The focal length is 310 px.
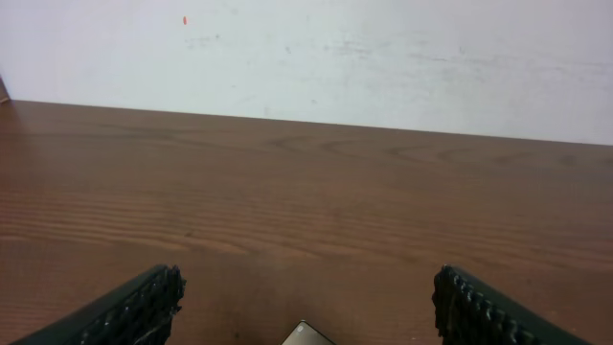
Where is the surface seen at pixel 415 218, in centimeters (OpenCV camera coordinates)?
(13.2, 5.8, 38.8)

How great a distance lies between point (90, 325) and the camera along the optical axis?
6.1 centimetres

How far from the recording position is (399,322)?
0.871ft

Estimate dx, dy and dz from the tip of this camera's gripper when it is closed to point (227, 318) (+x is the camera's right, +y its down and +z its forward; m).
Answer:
(-0.066, 0.087, 0.161)

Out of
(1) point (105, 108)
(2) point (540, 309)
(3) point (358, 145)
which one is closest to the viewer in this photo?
(2) point (540, 309)

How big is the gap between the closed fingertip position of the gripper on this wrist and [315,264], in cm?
22.5

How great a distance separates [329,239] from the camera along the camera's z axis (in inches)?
13.59

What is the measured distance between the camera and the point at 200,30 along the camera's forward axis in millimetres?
530

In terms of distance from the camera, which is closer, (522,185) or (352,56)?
(522,185)

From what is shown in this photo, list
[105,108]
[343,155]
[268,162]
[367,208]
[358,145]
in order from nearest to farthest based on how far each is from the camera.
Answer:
1. [367,208]
2. [268,162]
3. [343,155]
4. [358,145]
5. [105,108]

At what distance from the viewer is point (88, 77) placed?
22.42 inches

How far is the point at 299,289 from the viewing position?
0.28 meters

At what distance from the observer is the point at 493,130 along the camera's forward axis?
63.0 cm

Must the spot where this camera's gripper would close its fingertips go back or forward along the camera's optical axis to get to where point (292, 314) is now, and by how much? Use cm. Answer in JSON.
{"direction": "forward", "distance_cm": 16.8}

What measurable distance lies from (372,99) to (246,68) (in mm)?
241

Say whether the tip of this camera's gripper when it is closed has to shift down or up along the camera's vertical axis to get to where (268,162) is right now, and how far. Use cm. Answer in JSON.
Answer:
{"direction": "up", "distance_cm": 4.9}

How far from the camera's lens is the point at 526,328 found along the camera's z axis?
0.197 ft

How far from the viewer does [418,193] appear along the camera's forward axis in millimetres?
437

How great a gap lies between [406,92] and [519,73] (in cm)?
20.9

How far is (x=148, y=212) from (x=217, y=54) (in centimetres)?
32.1

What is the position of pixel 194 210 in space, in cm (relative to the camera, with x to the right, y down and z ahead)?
(-13.5, 4.4, 36.8)

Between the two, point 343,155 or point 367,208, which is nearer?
point 367,208

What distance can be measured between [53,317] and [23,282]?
0.06 meters

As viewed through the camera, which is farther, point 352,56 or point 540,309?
point 352,56

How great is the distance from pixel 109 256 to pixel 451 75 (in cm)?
59.4

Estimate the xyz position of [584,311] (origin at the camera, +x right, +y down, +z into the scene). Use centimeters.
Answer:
(25.9, 13.1, 29.0)

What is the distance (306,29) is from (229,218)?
1.167ft
